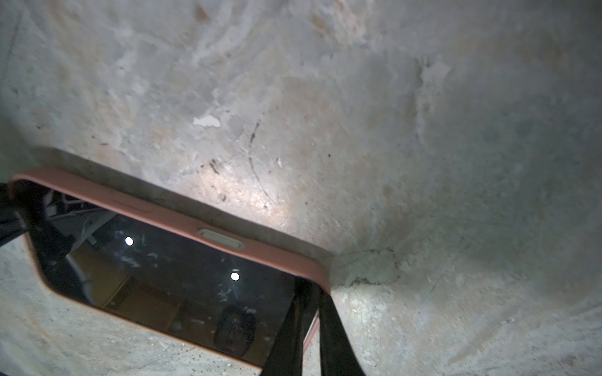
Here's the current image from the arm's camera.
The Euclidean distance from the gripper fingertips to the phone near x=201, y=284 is 58 millimeters.
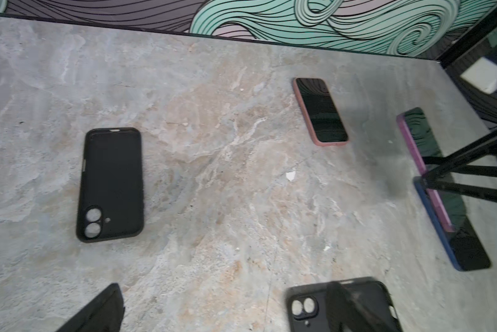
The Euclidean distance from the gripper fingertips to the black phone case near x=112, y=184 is 239 millimeters.
